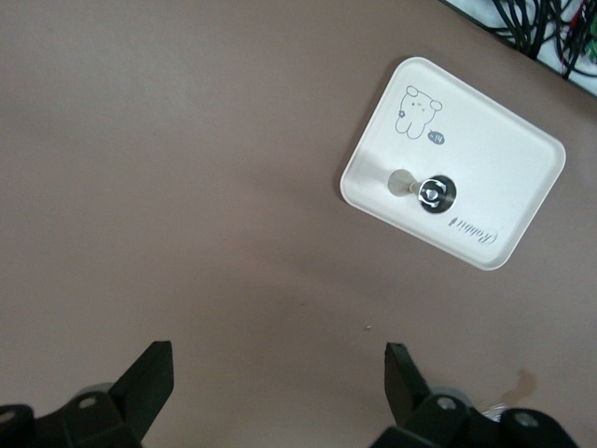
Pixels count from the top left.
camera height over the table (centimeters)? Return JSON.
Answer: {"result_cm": 51.2}
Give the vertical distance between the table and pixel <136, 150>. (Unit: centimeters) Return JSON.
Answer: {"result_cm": 0.0}
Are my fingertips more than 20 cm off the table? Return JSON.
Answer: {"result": true}
